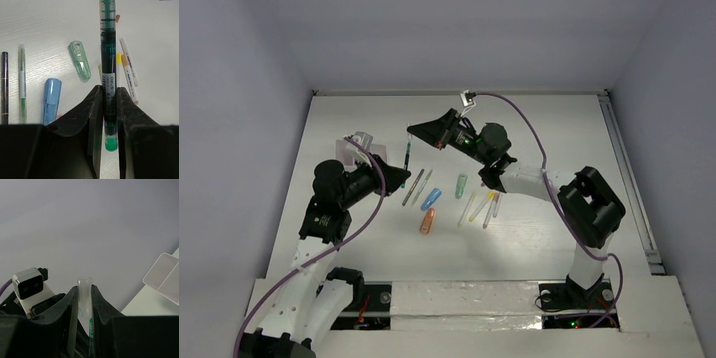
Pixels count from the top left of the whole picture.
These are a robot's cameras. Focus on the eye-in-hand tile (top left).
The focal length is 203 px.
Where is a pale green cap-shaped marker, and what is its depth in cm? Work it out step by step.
Location: (79, 60)
Edges: (73, 41), (87, 81)
Size in the image = sqrt((87 - 73)^2 + (81 - 41)^2) = 42 px
Actual size: about 9.0 cm
Distance = focal length * actual size / size in the image = 203 * 9.0 / 42 = 43.5 cm
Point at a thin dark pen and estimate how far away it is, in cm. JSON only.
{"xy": [4, 88], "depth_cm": 31.9}
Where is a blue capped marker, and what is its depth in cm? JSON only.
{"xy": [52, 102], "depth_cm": 34.4}
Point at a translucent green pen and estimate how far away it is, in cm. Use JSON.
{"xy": [107, 18], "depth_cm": 12.3}
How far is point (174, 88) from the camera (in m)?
0.546
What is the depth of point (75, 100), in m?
0.380
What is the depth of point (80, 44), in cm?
42.8
